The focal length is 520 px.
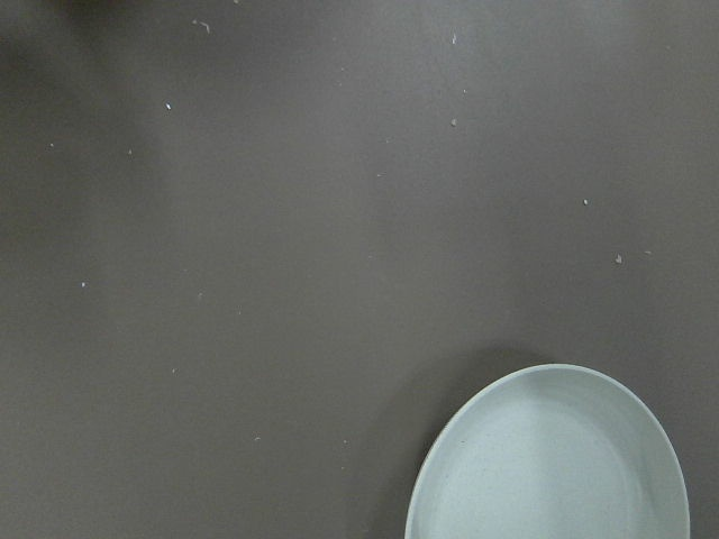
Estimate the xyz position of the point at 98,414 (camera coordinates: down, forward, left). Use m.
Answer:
(0.071, 0.258, 0.130)

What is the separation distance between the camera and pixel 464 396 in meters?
0.312

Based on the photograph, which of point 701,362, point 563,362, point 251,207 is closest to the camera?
point 251,207

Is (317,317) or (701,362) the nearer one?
(317,317)

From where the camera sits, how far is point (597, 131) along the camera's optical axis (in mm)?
363

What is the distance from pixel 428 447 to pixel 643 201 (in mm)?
228

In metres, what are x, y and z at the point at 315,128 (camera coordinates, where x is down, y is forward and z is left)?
(-0.085, 0.308, 0.026)

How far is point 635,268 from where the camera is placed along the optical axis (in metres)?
0.357

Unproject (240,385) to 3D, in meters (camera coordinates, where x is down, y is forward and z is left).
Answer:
(0.060, 0.278, 0.063)

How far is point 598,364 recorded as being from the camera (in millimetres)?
340

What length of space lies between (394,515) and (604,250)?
0.218 meters

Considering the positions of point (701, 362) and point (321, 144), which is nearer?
point (321, 144)

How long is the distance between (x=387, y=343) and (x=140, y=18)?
22.8 centimetres

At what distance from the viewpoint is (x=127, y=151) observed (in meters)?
0.278

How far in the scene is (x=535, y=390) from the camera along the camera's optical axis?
31.1 cm

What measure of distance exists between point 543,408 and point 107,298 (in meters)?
0.253

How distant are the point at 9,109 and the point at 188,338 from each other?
0.148m

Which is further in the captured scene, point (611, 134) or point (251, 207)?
point (611, 134)

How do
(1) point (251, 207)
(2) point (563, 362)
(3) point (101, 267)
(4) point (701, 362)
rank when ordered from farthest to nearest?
1. (4) point (701, 362)
2. (2) point (563, 362)
3. (1) point (251, 207)
4. (3) point (101, 267)

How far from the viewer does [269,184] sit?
0.972 feet

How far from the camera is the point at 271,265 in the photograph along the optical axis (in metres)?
0.291

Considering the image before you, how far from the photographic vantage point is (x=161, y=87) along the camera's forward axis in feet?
0.942

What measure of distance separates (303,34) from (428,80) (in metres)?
0.082
